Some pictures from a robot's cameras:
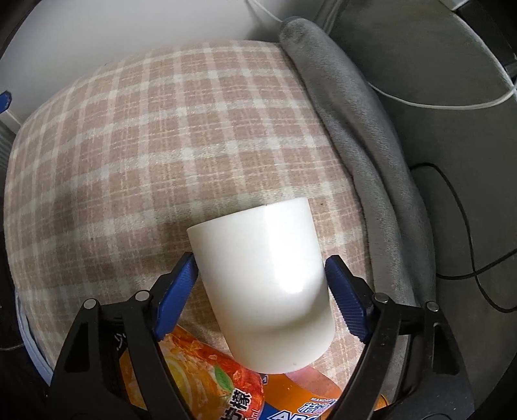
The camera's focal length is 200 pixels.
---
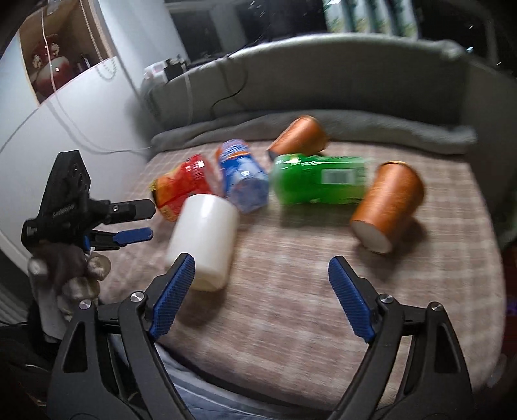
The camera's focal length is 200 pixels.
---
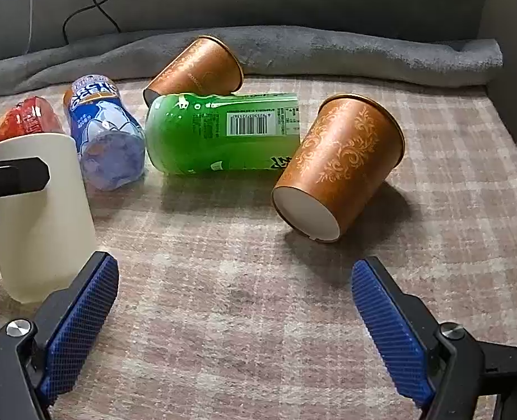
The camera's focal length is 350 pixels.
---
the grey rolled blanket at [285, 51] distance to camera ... 33.6 centimetres
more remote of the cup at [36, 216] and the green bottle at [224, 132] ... the green bottle
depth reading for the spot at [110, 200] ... 26.1 centimetres
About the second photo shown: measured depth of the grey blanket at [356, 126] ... 29.0 centimetres
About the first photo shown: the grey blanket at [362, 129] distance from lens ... 13.3 centimetres
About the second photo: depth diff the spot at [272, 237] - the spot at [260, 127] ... -14.5 centimetres
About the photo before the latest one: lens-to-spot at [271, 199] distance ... 27.8 centimetres
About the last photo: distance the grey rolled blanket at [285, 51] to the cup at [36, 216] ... 29.1 centimetres
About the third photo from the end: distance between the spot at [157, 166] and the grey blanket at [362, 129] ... 14.8 centimetres
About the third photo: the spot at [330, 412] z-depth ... 15.1 centimetres
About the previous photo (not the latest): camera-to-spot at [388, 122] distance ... 25.6 centimetres
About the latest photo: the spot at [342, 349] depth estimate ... 17.3 centimetres
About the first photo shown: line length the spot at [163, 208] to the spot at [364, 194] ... 13.7 centimetres
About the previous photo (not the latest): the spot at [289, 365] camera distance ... 13.1 centimetres
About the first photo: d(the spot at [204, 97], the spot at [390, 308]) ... 16.4 centimetres
